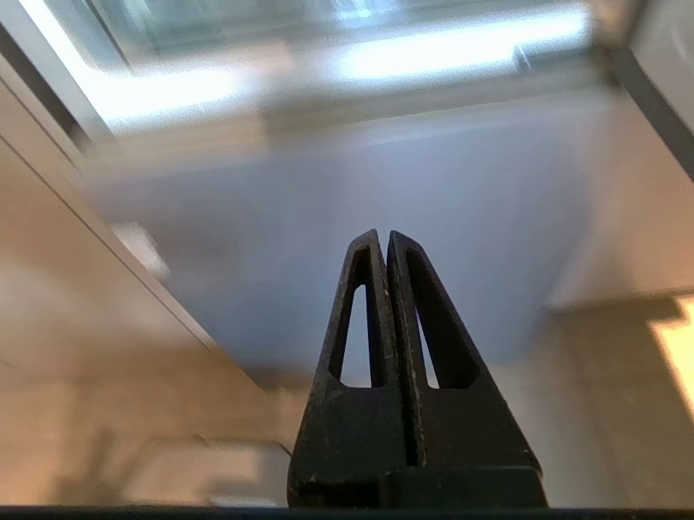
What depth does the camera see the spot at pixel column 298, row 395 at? roughly 109.2 cm
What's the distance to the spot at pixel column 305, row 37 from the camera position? roughly 46.2 cm
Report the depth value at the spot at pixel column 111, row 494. roughly 101.1 cm
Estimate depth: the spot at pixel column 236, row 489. roughly 98.8 cm
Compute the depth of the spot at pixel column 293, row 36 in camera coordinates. roughly 46.2 cm
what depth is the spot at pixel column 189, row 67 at roughly 46.5 cm
